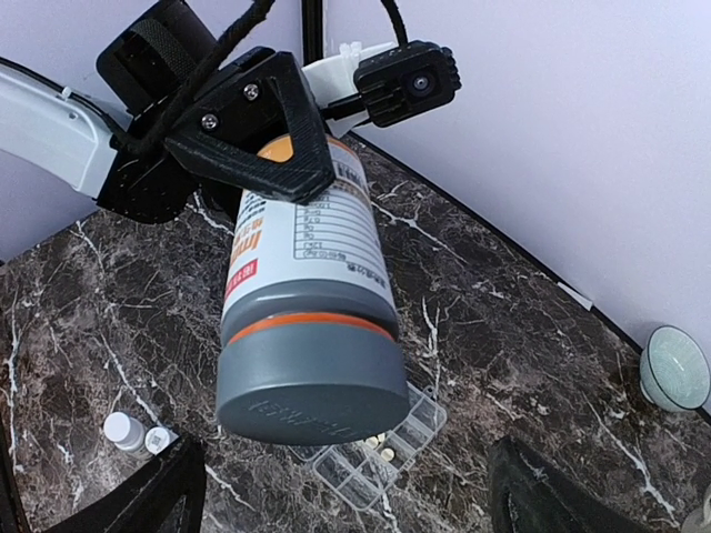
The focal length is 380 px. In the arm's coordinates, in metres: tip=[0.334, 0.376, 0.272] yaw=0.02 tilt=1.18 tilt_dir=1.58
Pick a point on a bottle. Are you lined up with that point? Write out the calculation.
Bottle: pixel (312, 363)
Spot straight below the gripper: (335, 521)
Offset right in the picture ≈ -0.009 m
Offset up in the picture ≈ 0.015 m
Picture right, in the arm's axes = (cos(yaw), sin(yaw)) = (cos(0.02), sin(0.02)) = (1.000, 0.020)
Picture up, in the arm's axes = (-sin(yaw), cos(yaw)) = (-0.020, 1.000)
Move = offset right × picture right + offset up × picture up = -0.009 × (1.000, 0.020) + 0.015 × (-0.020, 1.000) = (-0.009, 0.015) m
Target = tip + move = (0.334, 0.376) + (-0.009, 0.015) = (0.325, 0.391) m
Distance to move = √((-0.009)² + 0.015²) = 0.017 m
Lined up (within 0.02 m)? 0.017 < 0.02, so yes
